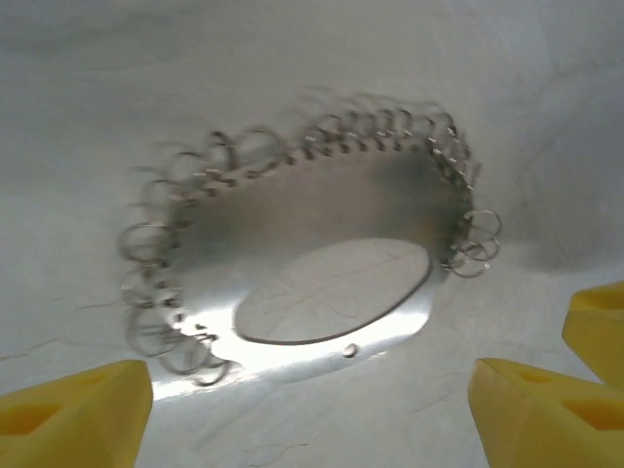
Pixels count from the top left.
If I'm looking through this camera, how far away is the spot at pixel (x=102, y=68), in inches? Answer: 6.0 inches.
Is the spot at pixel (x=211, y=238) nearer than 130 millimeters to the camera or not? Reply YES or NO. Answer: NO.
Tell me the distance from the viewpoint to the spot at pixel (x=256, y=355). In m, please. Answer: 0.191 meters.
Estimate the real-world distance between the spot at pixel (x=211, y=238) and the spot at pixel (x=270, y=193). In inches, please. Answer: 1.3 inches.
